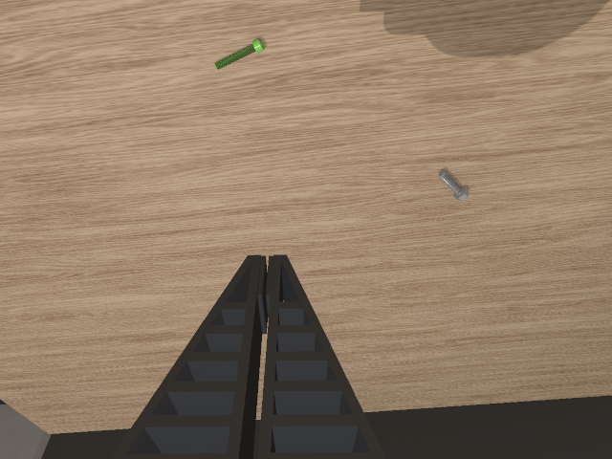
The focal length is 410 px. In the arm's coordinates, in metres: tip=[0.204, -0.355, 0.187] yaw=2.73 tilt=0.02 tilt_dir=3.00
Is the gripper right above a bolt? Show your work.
Bolt: at (240, 54)
Where the gripper would land: (283, 17)
Gap right in the image ≈ -0.033 m
Gap up in the image ≈ -0.023 m
Image right, in the arm's axes = (cos(yaw), sin(yaw)) = (cos(2.73), sin(2.73)) = (-0.916, 0.400)
Image up, in the arm's axes = (-sin(yaw), cos(yaw)) = (-0.400, -0.916)
Move = gap right · image right + gap up · image up = -0.033 · (-0.916, 0.400) + (-0.023) · (-0.400, -0.916) = (0.039, 0.008) m
Target = tip + move = (0.204, -0.355) + (0.039, 0.008) = (0.243, -0.347) m
Distance to move = √(0.039² + 0.008²) = 0.040 m
Lined up (within 0.02 m)? 0.040 ≥ 0.02, so no
